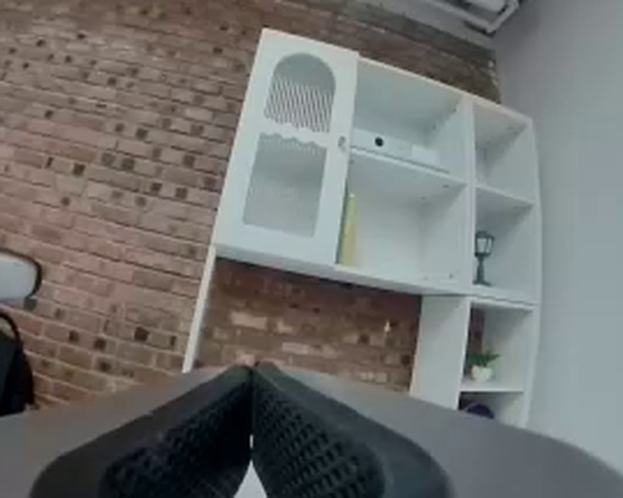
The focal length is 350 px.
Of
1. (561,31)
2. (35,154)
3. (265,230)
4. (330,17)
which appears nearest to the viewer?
(265,230)

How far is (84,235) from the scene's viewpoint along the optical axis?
1.03 metres

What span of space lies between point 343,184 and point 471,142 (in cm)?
53.1

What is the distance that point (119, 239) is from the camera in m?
1.06

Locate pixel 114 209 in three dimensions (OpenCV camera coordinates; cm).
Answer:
(-66.9, -12.0, 106.9)

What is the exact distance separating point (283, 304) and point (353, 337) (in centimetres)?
27.9

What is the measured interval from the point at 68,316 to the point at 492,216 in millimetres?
1544

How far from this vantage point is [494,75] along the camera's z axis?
166.5 cm

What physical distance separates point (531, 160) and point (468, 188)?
0.36 m

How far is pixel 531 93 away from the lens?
131.5 cm

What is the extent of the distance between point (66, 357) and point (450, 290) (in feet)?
3.98

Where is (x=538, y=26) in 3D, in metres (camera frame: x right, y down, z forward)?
(1.071, -0.941, 1.282)

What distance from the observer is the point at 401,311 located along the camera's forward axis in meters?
1.34

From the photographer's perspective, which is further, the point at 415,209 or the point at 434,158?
the point at 415,209

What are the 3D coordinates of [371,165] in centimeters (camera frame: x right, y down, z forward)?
(18.6, -24.8, 104.2)

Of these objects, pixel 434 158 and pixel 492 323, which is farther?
pixel 492 323

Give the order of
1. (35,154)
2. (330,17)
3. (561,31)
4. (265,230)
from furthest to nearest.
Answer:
(330,17) > (561,31) > (35,154) > (265,230)

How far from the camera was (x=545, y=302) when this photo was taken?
1113 millimetres

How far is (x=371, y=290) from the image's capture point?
4.305 feet

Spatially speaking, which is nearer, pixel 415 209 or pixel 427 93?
pixel 427 93

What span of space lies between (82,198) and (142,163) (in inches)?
9.78

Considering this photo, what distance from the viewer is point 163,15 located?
1.20 meters

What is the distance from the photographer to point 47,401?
0.93 m
